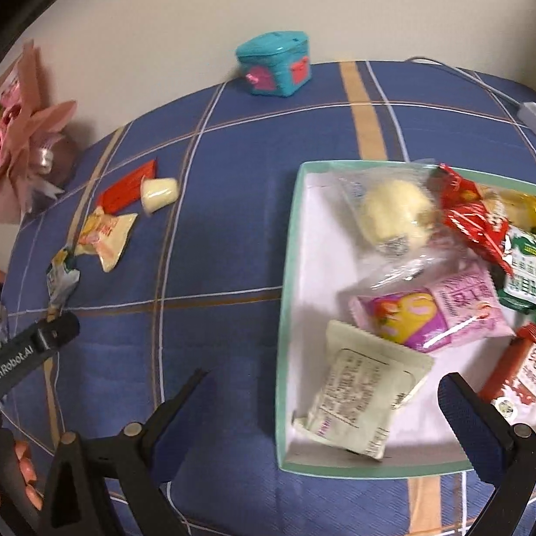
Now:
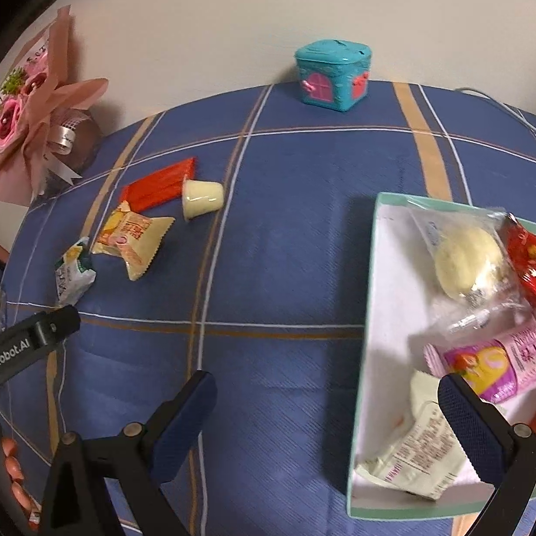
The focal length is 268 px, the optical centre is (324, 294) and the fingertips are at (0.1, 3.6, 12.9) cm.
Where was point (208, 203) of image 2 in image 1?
[164, 197]
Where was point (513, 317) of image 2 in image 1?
[454, 266]
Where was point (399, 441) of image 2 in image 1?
[321, 391]
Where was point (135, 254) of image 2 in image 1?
[107, 250]
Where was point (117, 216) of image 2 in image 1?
[92, 219]
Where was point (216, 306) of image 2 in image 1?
[172, 283]
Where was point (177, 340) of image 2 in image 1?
[143, 317]
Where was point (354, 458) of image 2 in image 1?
[291, 413]
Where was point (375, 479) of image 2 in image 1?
[311, 434]
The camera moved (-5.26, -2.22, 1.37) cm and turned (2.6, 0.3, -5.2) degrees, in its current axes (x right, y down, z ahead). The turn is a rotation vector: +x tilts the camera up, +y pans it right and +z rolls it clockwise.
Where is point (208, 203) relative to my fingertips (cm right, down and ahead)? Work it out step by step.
In image 1: (164, 197)
Lens distortion: too large to triangulate
Estimated depth ≈ 22.0 cm
Right of the camera ≈ -10.8 cm
Down from the camera ≈ -8.4 cm
Offset = (right, down, depth) - fingertips = (-10.8, -8.4, 22.0) - (0.1, 3.6, 12.9) = (-10.9, -12.0, 9.1) cm
Between the fingers? no
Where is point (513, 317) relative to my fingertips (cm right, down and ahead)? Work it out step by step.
In image 1: (454, 266)
Lens distortion: too large to triangulate
Estimated depth ≈ 17.9 cm
Right of the camera ≈ 15.5 cm
Down from the camera ≈ 1.8 cm
Offset = (right, down, depth) - fingertips = (15.5, 1.8, 17.9) - (0.1, 3.6, 12.9) = (15.4, -1.8, 5.0) cm
Between the fingers? no
